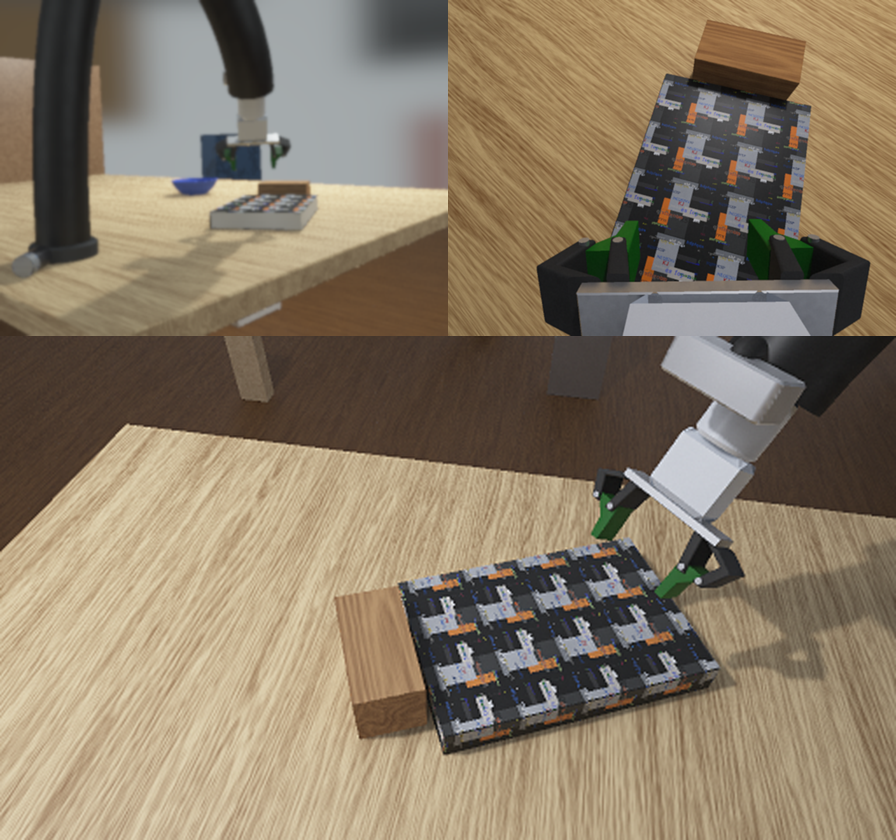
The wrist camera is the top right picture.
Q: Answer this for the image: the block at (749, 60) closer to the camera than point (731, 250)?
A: No
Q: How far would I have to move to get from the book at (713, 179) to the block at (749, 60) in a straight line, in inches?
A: 4.8 inches
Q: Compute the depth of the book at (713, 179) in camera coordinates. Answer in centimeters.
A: 21.8 centimeters
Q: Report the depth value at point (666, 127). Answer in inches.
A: 9.2 inches
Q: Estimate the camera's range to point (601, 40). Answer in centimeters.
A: 30.5 centimeters
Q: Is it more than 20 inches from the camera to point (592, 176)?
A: No
